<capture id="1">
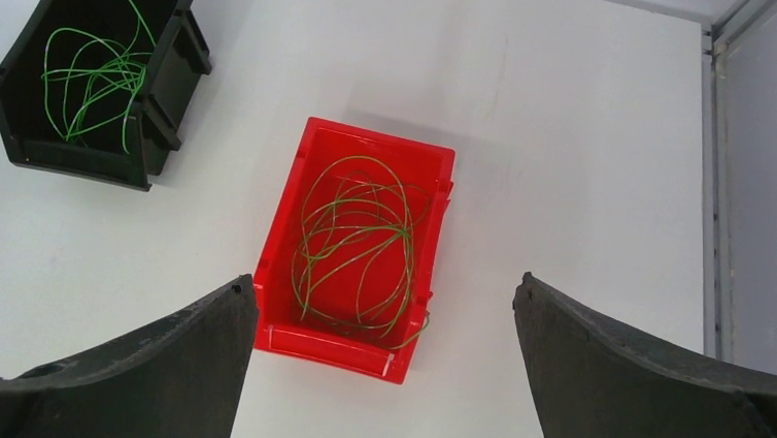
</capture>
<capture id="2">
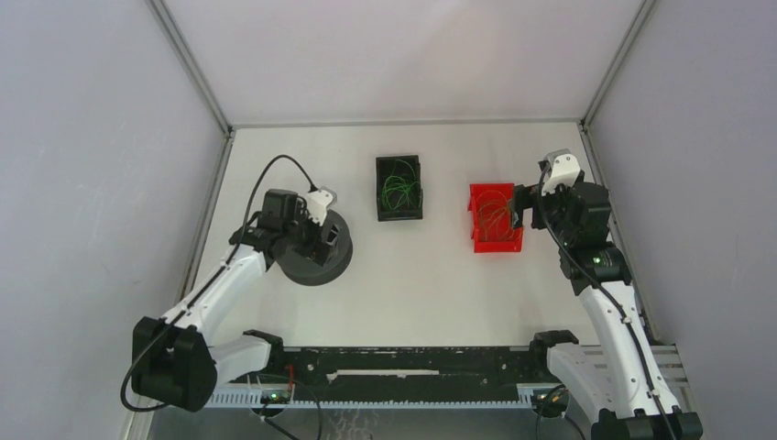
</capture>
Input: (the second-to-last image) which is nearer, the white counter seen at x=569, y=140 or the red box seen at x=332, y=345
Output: red box
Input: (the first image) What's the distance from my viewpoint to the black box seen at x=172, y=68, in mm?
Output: 383
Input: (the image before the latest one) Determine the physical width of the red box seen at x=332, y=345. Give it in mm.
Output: 119
